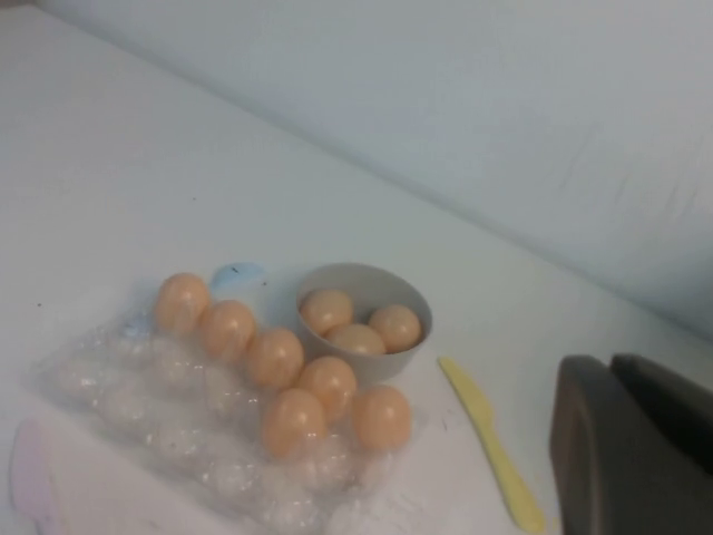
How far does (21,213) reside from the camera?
647 mm

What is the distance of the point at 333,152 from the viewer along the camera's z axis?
86.5cm

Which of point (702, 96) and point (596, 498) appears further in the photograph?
point (702, 96)

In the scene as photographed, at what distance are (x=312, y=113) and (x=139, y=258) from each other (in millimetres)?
335

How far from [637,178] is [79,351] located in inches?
21.43

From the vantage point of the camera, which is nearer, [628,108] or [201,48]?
[628,108]

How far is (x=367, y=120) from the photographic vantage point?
819 mm

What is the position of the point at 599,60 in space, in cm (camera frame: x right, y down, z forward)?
(24.0, -20.4, 64.6)

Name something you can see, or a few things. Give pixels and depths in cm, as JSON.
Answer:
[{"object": "egg box", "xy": [168, 436], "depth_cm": 46.9}]

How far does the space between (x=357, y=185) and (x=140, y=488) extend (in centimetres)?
46.9

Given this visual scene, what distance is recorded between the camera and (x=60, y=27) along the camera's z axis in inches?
40.45

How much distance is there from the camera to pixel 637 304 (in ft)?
2.409

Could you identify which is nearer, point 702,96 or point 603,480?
point 603,480

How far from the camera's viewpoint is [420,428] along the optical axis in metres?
0.524

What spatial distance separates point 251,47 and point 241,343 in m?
0.486

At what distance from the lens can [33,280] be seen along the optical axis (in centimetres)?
57.6

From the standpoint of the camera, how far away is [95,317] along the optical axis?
21.81 inches

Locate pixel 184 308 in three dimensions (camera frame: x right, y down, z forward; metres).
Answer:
(-0.126, 0.026, 0.520)
